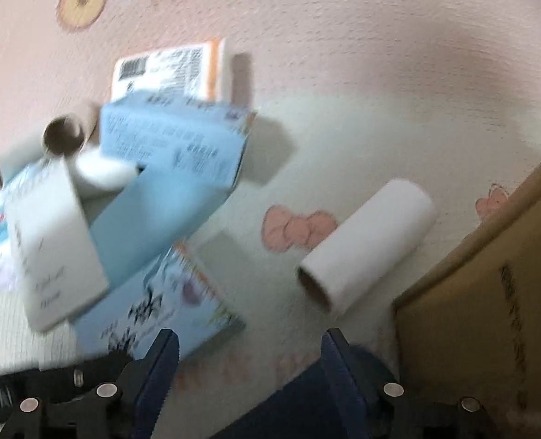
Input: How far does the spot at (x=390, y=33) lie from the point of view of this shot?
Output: 225 millimeters
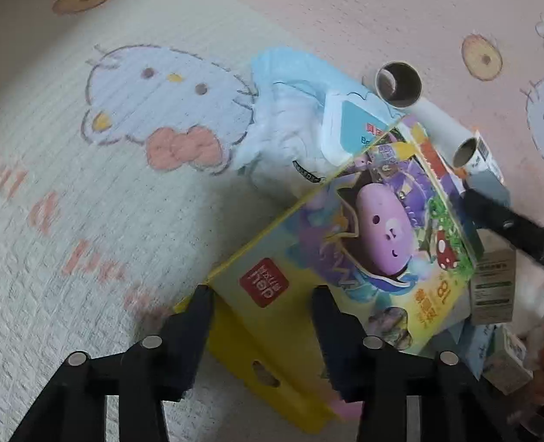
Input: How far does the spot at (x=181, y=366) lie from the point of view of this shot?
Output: 69 millimeters
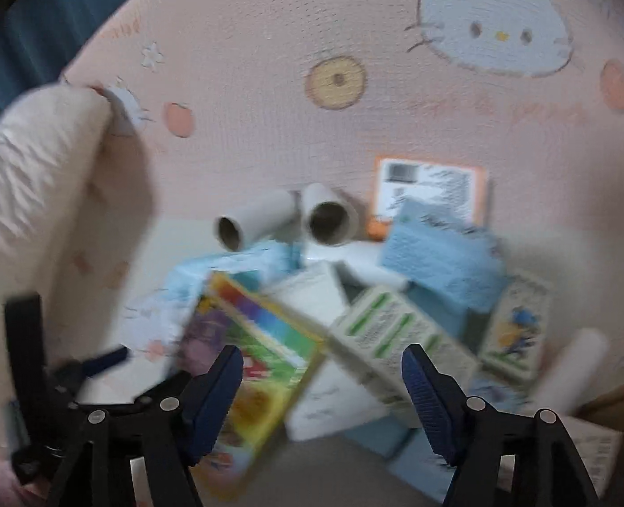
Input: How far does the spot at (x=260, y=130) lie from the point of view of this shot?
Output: 333 millimeters
